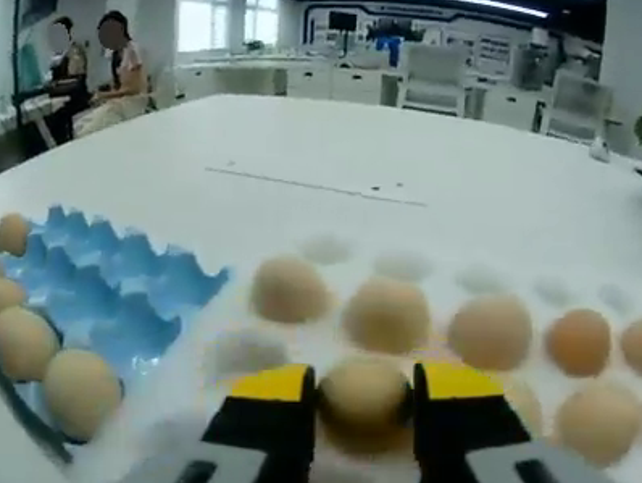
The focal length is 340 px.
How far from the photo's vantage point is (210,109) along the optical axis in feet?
2.686

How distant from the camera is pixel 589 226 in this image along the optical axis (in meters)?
0.309

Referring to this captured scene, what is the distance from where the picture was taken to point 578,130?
182.5cm

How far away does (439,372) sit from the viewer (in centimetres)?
10.0

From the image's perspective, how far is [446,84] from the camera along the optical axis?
81.88 inches

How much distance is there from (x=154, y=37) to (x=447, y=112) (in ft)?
11.929

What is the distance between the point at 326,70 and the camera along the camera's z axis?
2374 millimetres

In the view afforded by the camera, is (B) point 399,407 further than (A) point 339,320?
No

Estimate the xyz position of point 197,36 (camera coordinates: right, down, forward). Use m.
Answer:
(-2.098, -3.182, 4.466)

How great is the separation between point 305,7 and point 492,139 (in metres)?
6.254

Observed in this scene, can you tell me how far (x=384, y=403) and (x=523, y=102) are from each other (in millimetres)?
2509

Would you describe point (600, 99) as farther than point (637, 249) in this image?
Yes

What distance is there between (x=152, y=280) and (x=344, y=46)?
5.910 m

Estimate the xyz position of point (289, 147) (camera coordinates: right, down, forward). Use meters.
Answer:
(-0.051, -0.144, 0.513)

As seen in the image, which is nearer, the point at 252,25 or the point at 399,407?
the point at 399,407

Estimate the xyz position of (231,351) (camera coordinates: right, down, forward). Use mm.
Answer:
(-42, 50, 147)

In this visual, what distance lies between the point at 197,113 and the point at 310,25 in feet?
19.428

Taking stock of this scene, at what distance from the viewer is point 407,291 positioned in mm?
159

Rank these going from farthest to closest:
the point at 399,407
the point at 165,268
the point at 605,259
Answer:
1. the point at 605,259
2. the point at 165,268
3. the point at 399,407

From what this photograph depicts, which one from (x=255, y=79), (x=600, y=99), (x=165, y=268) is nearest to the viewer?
(x=165, y=268)

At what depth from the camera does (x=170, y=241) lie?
0.278 metres

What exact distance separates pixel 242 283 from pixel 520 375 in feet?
0.497

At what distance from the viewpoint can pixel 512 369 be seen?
131mm
